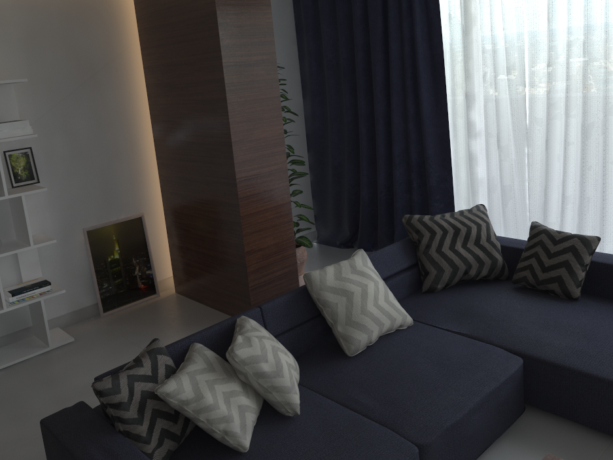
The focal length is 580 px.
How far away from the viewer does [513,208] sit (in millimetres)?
4290

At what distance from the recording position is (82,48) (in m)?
4.11

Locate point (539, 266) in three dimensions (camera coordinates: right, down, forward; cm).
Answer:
(134, 21, 336)

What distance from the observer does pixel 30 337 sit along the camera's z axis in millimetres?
4185

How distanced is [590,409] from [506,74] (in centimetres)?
233

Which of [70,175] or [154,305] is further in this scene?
[154,305]

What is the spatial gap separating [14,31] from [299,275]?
9.23 ft

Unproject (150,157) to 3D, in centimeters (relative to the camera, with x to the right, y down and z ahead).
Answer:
(-126, -58, 462)

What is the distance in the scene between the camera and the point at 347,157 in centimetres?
522

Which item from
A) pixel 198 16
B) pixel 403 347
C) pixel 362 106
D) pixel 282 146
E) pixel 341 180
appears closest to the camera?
pixel 403 347

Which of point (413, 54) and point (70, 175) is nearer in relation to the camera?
point (70, 175)

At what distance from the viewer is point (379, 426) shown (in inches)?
93.9

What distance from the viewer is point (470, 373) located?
2.67 meters

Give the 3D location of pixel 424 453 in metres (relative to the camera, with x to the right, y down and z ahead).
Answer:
(0.45, 0.84, 2.29)

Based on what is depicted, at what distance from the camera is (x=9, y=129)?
363 centimetres

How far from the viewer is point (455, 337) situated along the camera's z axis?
301cm

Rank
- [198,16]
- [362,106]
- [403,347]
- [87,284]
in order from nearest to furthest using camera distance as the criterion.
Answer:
[403,347], [198,16], [87,284], [362,106]

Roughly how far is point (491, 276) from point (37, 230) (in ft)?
10.2

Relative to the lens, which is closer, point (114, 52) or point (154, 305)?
point (114, 52)

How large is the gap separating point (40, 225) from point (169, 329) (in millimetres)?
1179

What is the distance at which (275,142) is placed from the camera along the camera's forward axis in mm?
3988

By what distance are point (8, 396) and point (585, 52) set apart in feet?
13.4

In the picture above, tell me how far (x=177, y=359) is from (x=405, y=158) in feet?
9.48
